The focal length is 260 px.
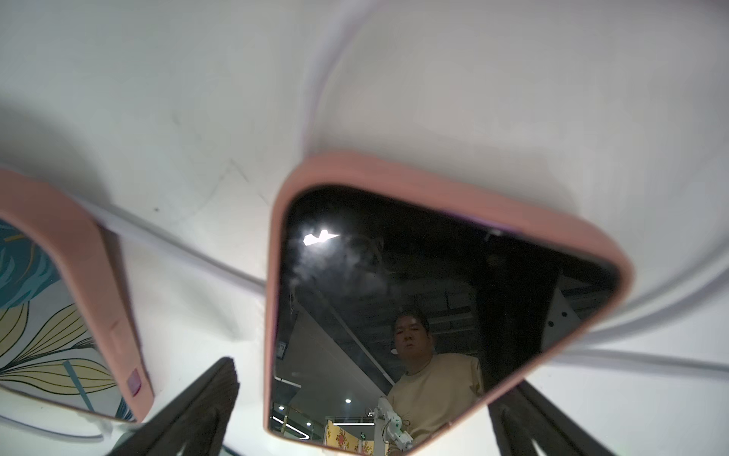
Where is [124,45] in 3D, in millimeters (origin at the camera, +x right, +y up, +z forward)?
(-46, 33, 50)

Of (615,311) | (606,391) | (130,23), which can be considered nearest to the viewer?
(130,23)

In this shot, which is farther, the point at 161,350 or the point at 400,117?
the point at 161,350

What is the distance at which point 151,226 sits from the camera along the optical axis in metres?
0.075

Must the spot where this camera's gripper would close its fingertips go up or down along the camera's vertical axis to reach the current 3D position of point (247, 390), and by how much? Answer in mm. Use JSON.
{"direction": "down", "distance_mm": 27}

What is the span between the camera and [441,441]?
0.137 metres

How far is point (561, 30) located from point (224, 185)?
7.4cm

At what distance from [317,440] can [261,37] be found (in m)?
0.142

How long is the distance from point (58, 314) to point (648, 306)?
0.591ft

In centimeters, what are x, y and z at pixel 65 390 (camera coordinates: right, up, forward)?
(-13.3, -7.0, 11.6)

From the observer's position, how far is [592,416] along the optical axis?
0.109 meters

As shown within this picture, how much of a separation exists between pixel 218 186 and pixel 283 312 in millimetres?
38

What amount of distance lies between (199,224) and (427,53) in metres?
0.070

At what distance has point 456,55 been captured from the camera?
46 millimetres

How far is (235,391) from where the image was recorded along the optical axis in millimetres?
97

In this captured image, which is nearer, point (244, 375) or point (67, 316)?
point (67, 316)

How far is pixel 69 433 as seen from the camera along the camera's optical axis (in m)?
0.201

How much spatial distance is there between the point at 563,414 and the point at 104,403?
188mm

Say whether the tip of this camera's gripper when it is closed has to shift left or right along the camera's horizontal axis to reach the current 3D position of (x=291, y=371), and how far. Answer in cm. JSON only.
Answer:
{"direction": "left", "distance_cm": 2.5}

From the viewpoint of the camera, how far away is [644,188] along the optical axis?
5.5 centimetres

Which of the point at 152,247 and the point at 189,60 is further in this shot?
the point at 152,247

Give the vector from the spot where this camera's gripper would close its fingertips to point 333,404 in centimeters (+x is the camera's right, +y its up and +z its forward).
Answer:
(-1.1, -1.5, 0.5)

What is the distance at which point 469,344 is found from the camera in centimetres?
7.4

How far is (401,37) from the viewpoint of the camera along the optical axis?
0.148ft

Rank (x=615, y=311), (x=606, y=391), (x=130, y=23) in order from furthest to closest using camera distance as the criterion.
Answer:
(x=606, y=391) → (x=615, y=311) → (x=130, y=23)

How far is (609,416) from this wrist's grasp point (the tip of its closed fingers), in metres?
0.109

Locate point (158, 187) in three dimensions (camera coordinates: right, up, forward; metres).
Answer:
(-0.053, 0.009, 0.067)
